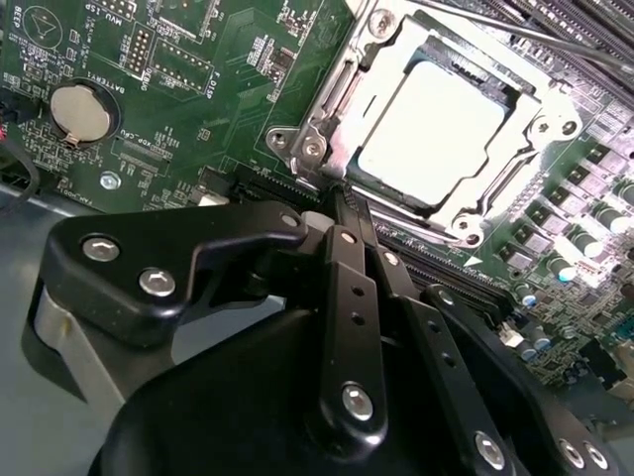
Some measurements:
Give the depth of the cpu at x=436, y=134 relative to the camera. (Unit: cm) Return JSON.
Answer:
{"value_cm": 14.0}
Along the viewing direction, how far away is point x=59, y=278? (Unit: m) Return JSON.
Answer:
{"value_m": 0.069}
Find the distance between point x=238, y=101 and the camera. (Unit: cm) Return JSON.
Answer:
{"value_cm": 14.2}
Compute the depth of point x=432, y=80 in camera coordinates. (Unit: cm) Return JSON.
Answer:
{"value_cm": 13.0}
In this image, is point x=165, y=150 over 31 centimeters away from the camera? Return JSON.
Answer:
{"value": false}
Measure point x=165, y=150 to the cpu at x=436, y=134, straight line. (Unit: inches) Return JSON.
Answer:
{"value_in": 4.0}
